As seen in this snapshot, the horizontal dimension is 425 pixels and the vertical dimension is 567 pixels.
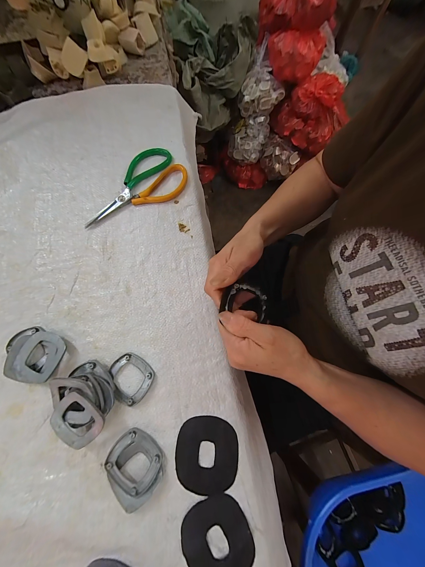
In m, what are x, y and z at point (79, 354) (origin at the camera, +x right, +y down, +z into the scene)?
(-0.192, 0.101, 0.295)

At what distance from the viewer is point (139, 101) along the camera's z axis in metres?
0.399

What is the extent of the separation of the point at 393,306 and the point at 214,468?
275 millimetres

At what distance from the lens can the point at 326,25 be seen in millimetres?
807

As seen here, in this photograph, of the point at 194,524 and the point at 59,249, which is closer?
the point at 194,524

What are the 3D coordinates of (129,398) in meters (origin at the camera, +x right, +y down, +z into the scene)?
(-0.111, 0.153, 0.276)

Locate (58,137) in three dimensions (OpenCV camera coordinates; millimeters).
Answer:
(-298, -282, 384)

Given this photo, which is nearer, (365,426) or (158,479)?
(365,426)

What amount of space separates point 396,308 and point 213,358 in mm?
214

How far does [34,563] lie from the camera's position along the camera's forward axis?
242mm

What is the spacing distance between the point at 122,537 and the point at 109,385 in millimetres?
164

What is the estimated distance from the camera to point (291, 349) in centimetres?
20.2

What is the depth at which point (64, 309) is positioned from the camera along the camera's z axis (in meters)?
0.311

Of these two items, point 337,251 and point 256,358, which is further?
point 337,251

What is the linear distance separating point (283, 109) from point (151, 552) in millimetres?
1382

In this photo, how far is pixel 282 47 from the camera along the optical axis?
797 mm

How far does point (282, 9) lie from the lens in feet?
2.534

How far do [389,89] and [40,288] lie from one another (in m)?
0.496

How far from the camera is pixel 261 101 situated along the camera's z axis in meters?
0.904

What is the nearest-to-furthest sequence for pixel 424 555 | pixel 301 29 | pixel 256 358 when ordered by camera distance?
pixel 256 358, pixel 424 555, pixel 301 29

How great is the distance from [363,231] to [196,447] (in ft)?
1.064

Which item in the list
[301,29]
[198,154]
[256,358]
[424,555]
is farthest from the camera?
[198,154]

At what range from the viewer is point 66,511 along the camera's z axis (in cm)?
24.9
